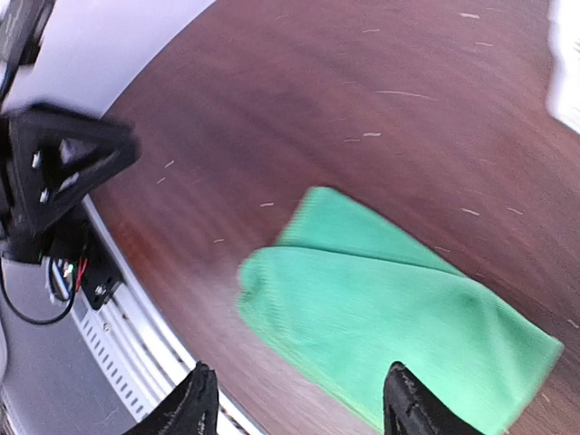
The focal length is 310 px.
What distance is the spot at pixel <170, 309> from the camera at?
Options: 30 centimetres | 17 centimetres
30 centimetres
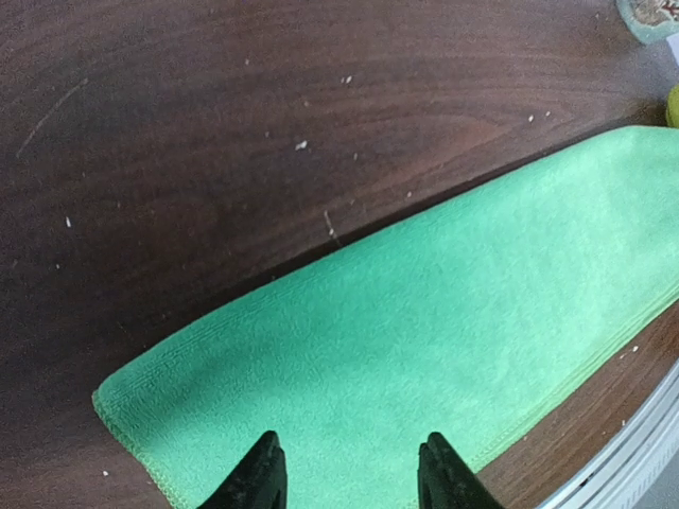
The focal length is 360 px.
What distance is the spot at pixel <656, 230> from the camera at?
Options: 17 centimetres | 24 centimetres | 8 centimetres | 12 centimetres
24 centimetres
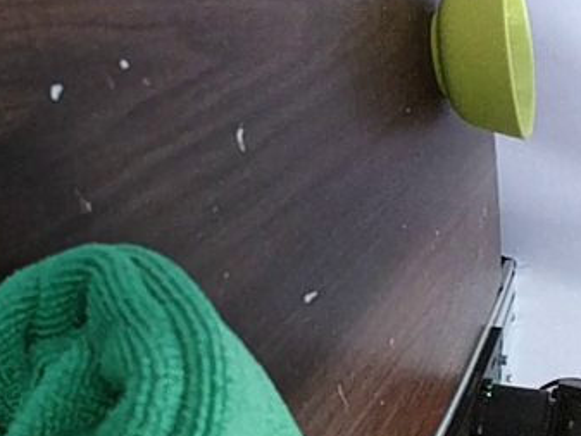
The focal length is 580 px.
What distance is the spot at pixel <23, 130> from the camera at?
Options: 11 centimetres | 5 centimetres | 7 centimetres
11 centimetres
